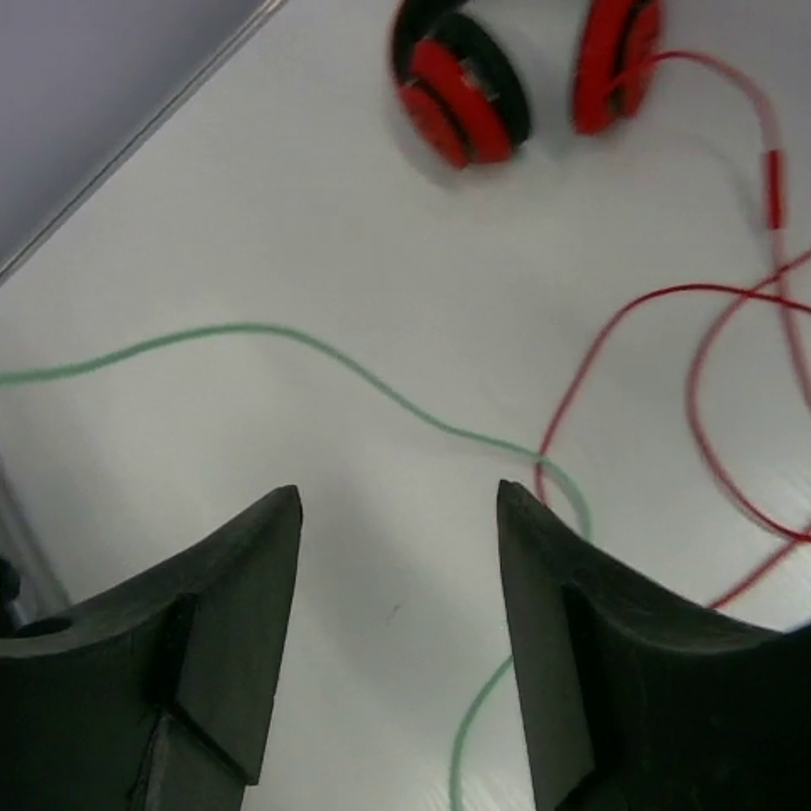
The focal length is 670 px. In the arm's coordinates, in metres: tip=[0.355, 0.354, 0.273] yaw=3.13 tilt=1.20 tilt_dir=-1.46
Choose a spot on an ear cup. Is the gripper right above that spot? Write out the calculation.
Ear cup: at (624, 29)
Where the gripper would land: (546, 570)
Gap right in the image ≈ 0.073 m
Gap up in the image ≈ 0.269 m
Image right, in the arm's axes = (cos(yaw), sin(yaw)) = (cos(3.13), sin(3.13)) = (-1.000, 0.012)
Image up, in the arm's axes = (-sin(yaw), cos(yaw)) = (-0.012, -1.000)
Move = gap right * image right + gap up * image up = 0.073 * (-1.000, 0.012) + 0.269 * (-0.012, -1.000) = (-0.076, -0.268) m
New position = tip + move = (0.355, 0.354) + (-0.076, -0.268) = (0.279, 0.086) m
Distance to move = sqrt((-0.076)^2 + (-0.268)^2) = 0.279 m
Lined up (within 0.02 m)? 0.279 >= 0.02, so no
